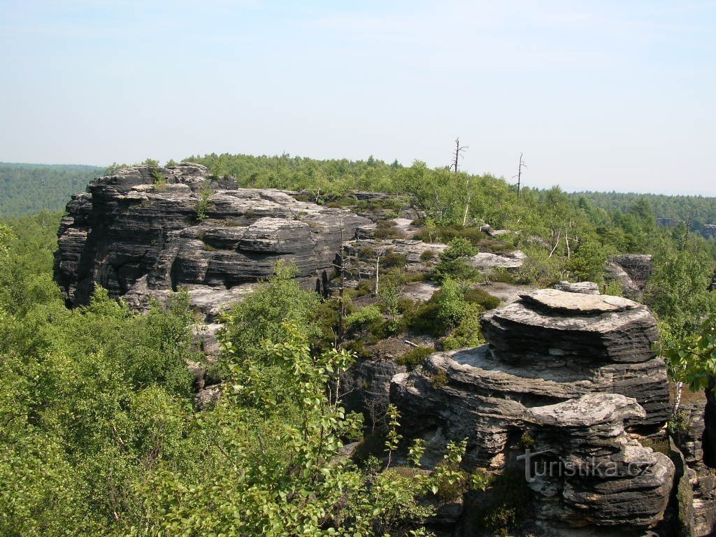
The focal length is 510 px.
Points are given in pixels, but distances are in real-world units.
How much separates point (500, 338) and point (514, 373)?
1537 millimetres

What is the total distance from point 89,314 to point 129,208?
21629 millimetres

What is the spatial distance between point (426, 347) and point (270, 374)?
33.8 feet

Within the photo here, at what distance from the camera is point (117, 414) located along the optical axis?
2044 centimetres

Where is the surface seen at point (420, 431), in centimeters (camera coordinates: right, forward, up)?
(270, 2188, -701)

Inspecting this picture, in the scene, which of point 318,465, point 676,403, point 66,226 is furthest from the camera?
point 66,226

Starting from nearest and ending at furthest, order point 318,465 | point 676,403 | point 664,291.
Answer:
point 318,465 < point 676,403 < point 664,291

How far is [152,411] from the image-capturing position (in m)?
21.0

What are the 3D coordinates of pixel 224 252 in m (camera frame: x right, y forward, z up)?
(-12.92, 49.25, 1.53)

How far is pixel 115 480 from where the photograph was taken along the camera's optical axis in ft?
56.4

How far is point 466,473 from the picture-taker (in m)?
18.3

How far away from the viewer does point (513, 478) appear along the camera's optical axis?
17562mm

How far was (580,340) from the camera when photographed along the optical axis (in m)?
19.4

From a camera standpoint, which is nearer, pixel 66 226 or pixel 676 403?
pixel 676 403

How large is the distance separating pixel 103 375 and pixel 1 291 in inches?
1444

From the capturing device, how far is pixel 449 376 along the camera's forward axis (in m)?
21.1

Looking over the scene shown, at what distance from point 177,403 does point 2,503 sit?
9.73 metres

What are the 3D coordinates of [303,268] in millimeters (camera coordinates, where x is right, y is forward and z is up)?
(-5374, 50344, 35)

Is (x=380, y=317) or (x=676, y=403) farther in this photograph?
(x=380, y=317)

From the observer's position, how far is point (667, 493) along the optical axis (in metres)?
16.0

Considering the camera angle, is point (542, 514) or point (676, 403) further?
point (676, 403)

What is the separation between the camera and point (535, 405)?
18875 mm

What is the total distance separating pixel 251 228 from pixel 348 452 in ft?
103
